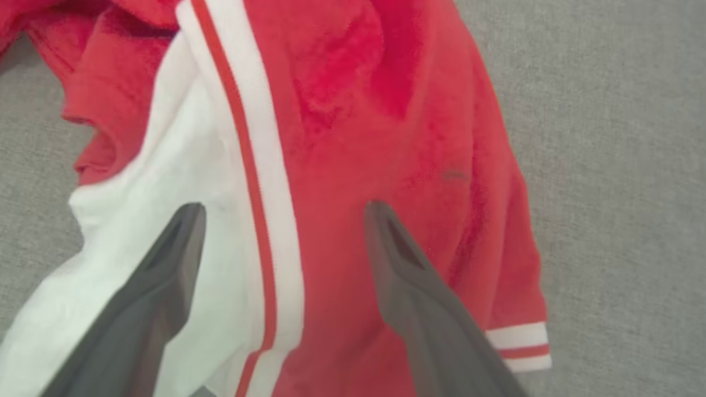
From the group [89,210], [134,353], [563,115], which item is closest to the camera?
[134,353]

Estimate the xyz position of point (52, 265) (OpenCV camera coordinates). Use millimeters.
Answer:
(-130, 29, 158)

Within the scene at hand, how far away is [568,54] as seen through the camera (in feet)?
0.715

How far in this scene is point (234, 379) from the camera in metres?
0.142

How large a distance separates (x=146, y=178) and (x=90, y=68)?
0.058 meters

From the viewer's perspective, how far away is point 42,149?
6.84 inches

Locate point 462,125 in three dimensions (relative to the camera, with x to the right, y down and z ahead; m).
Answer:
(0.037, -0.025, 0.142)

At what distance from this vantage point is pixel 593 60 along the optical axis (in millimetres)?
219

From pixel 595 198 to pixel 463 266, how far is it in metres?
0.089

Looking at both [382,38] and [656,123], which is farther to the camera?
[656,123]

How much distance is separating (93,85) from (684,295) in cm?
26.0

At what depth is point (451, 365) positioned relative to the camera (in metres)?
0.068

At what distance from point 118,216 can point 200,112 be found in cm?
4.5

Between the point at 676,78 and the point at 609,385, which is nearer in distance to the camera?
the point at 609,385

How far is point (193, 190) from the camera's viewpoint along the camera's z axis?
126 mm

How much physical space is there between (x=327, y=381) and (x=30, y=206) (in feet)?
0.504

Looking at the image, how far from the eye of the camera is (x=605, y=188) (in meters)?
0.196

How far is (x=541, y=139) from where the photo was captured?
0.199m

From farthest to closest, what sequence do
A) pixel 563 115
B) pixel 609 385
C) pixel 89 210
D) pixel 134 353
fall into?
pixel 563 115 → pixel 609 385 → pixel 89 210 → pixel 134 353

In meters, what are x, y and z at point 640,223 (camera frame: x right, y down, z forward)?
(0.128, 0.011, 0.194)

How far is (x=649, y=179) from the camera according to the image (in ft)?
0.660

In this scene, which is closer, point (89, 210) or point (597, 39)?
point (89, 210)

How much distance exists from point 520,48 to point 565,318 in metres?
0.132
